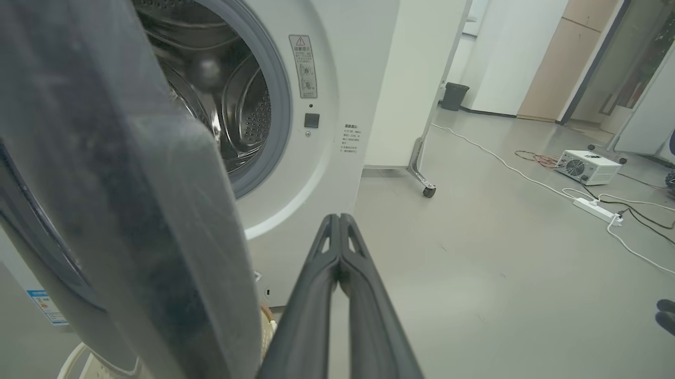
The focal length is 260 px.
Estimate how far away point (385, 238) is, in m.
0.921
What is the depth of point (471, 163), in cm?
167.0
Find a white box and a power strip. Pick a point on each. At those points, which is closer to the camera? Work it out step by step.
White box: at (588, 167), depth ≈ 163.9 cm
Power strip: at (598, 211), depth ≈ 132.2 cm
Compare the depths: 132.2 < 163.9
Answer: power strip
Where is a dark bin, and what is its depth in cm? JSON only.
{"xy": [454, 96], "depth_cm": 333.7}
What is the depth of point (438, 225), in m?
1.037
